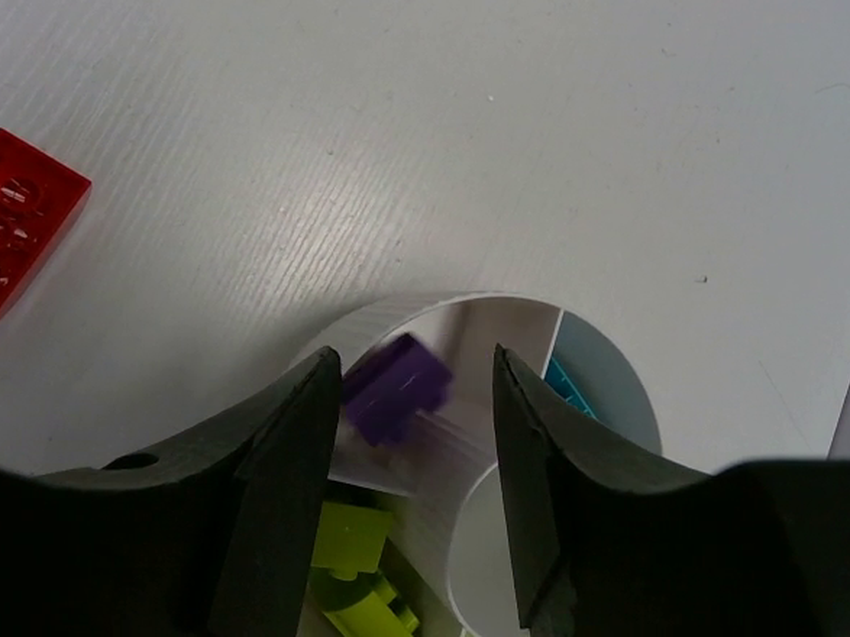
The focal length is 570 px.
Ignoring sideways offset, the red lego is ahead of the fingertips along the approach axis by 6.9 centimetres.
The side-to-side move that centers the gripper on the red lego is 13.7 centimetres left.
